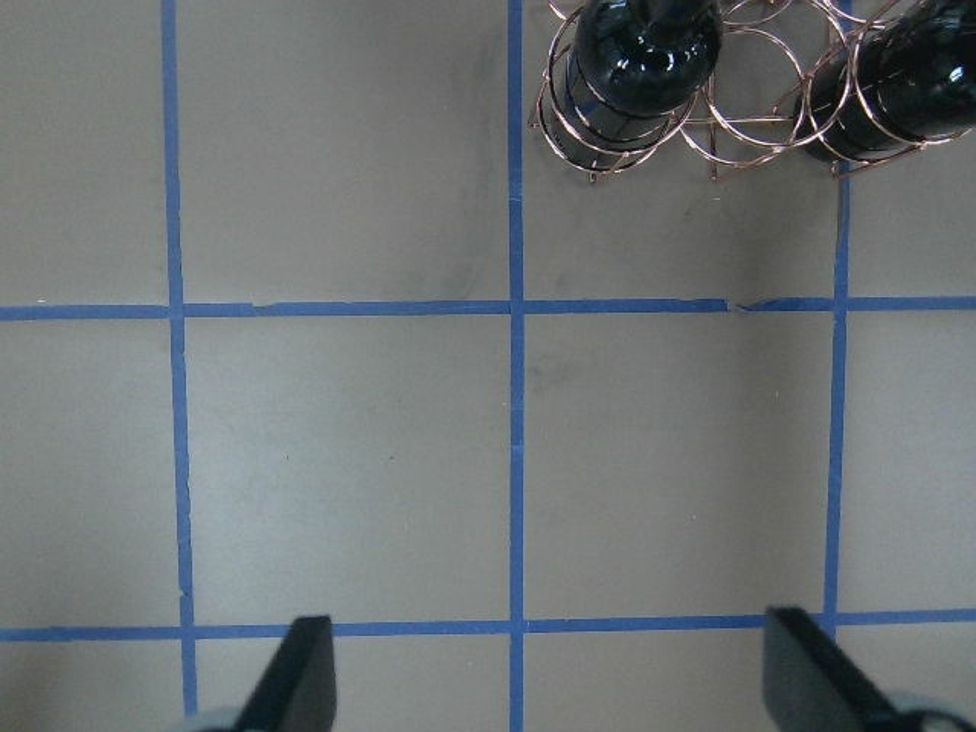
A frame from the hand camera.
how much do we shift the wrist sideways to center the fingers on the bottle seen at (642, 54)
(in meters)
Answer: About 0.059 m to the right, I think.
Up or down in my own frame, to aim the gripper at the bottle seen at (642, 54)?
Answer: It's up.
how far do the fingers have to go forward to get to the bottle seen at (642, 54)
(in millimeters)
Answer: Close to 190 mm.
